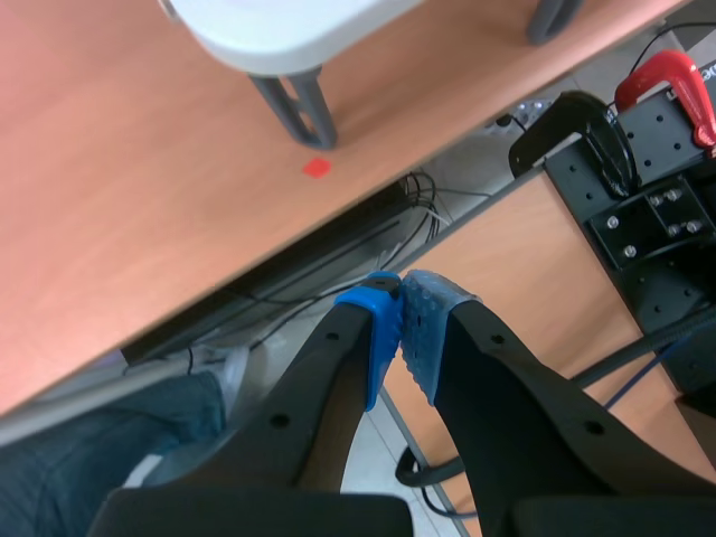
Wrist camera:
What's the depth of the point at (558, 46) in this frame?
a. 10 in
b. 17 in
b
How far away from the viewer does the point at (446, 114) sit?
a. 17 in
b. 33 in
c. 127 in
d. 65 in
a
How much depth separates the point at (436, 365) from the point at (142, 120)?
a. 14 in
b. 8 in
a
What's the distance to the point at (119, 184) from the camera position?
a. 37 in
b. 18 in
b
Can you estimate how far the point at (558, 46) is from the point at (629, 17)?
3 in.
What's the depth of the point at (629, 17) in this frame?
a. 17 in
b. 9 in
a
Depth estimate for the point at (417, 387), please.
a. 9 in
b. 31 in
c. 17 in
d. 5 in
c
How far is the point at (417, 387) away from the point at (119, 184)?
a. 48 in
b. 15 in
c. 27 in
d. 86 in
b
